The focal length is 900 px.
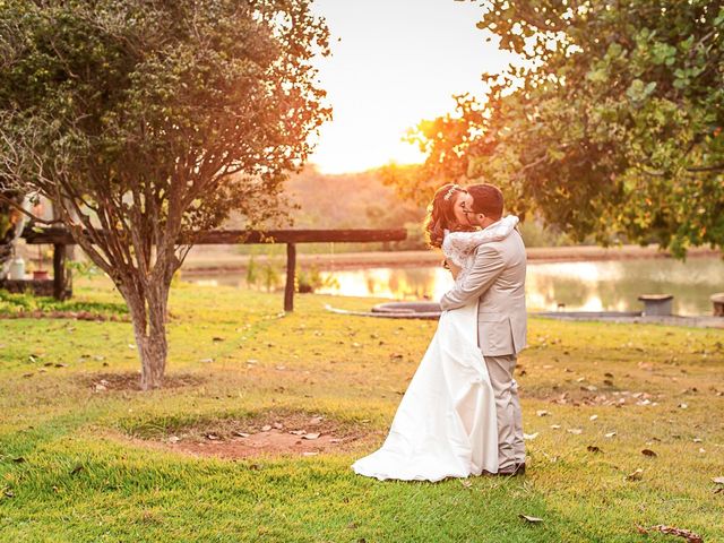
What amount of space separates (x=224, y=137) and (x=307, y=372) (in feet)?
13.8

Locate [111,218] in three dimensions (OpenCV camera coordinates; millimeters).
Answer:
(-2726, -572, 9836)

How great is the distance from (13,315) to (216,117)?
9.64 meters

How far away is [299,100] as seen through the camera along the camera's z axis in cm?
974

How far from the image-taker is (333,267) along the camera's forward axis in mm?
44406

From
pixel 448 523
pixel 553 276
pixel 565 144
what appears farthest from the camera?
pixel 553 276

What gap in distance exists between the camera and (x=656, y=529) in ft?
18.4

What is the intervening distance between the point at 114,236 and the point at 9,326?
22.4 ft

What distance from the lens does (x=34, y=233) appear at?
1911 centimetres

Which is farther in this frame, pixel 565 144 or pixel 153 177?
pixel 565 144

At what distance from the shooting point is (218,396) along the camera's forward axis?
9.48m

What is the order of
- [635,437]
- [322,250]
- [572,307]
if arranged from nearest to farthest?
[635,437]
[572,307]
[322,250]

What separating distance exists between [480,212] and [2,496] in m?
3.81

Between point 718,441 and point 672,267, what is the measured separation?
34526mm

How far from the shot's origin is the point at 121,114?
9.24m

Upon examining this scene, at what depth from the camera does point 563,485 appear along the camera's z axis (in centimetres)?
640

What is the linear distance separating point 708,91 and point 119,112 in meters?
7.57

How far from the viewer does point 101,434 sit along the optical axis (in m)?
7.42

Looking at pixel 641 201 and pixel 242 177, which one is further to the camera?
pixel 641 201

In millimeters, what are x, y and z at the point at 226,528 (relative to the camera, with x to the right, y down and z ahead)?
(-812, 1546, 5430)

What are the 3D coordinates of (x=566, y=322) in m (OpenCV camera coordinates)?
(5.04, 1.27, 22.31)

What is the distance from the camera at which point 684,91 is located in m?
12.1

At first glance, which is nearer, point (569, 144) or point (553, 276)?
point (569, 144)
